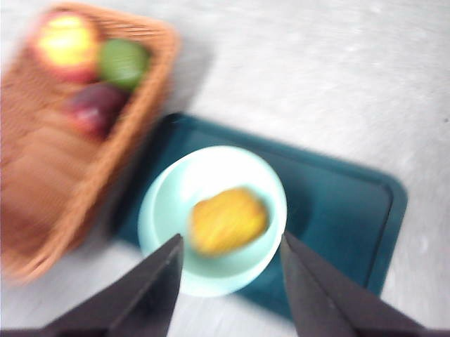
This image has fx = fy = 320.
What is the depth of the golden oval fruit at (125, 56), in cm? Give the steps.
Real span ≈ 4.9 cm
Edge pixels: (112, 83), (133, 41)
Span in pixels = √((133 − 112)² + (83 − 41)²) = 47 px
Distance = focal length × real span ÷ span in pixels = 320 × 4.9 ÷ 47 = 33.4 cm
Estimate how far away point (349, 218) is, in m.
0.295
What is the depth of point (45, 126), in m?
0.398
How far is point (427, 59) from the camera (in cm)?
33.4
